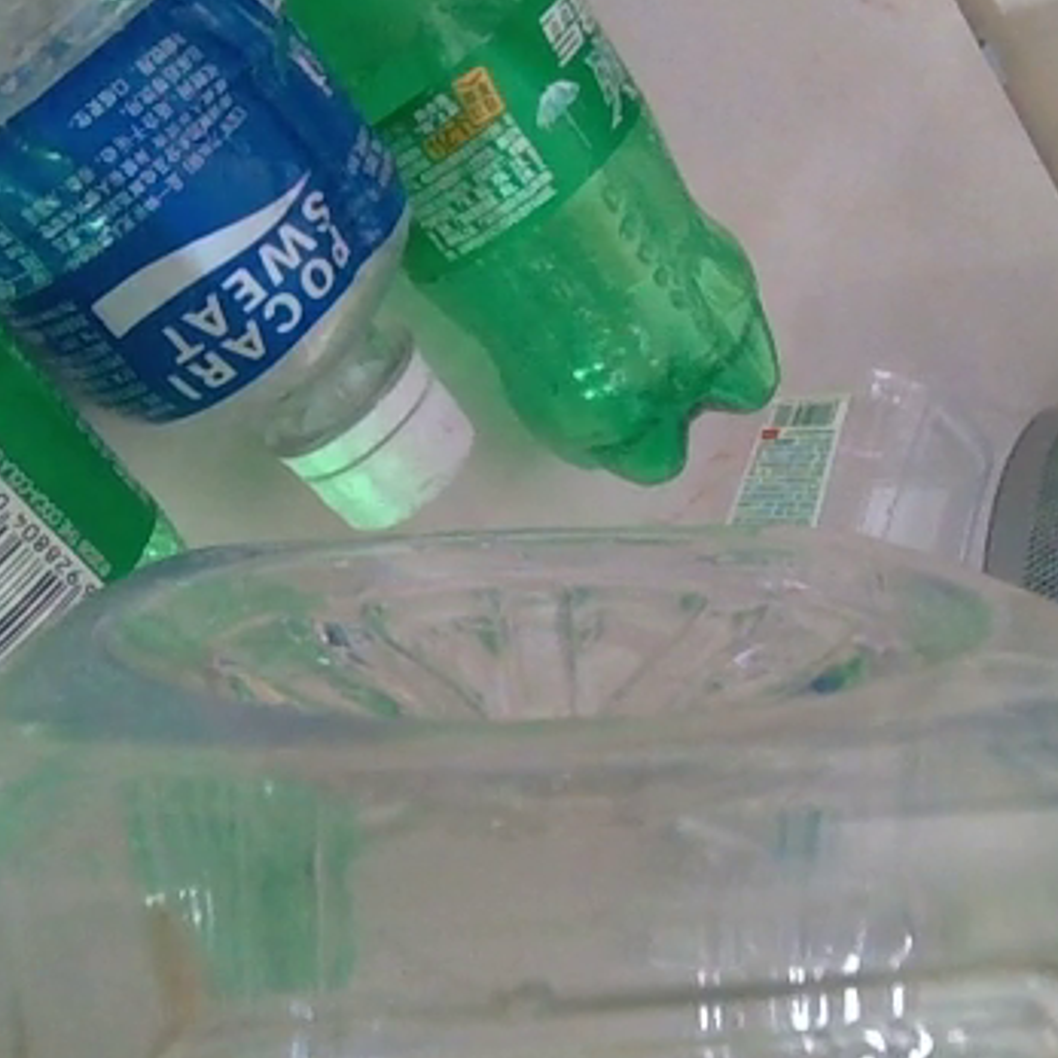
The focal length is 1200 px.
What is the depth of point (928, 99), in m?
0.460
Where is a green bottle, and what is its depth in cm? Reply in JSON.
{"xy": [562, 242], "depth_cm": 22.7}
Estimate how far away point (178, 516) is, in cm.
22.1
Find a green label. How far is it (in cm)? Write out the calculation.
Location: (495, 144)
Edges: (450, 84), (558, 200)
Size in the image = sqrt((558 - 450)**2 + (200 - 84)**2) = 158 px
True size ~ 2.8 cm
Distance from the camera = focal length * true size / size in the image = 1200 * 2.8 / 158 = 21.3 cm
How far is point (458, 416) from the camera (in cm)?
21.5
